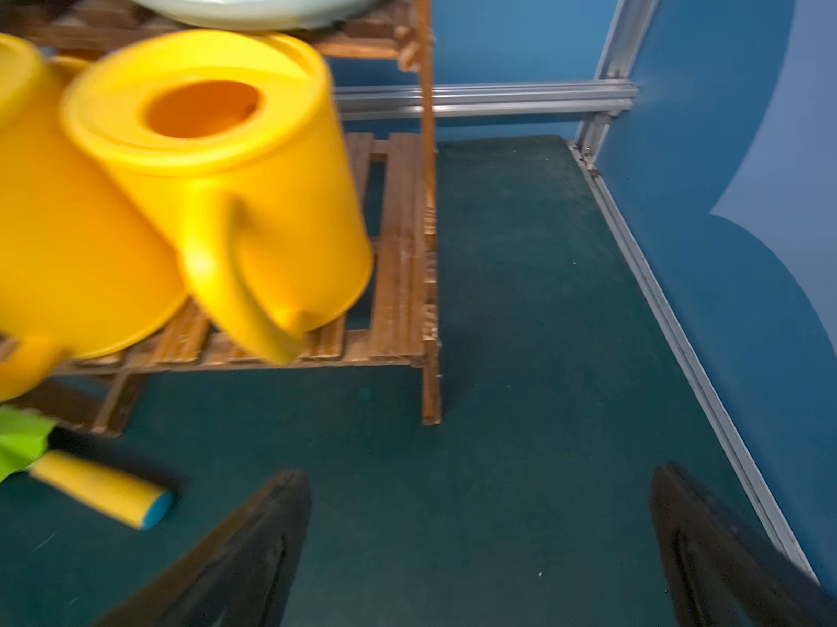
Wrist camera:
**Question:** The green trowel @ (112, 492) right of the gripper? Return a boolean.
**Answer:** false

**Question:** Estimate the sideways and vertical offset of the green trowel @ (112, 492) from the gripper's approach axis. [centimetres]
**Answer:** 27.5 cm left, 16.2 cm down

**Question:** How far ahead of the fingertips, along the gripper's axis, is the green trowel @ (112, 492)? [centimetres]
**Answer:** around 11.7 cm

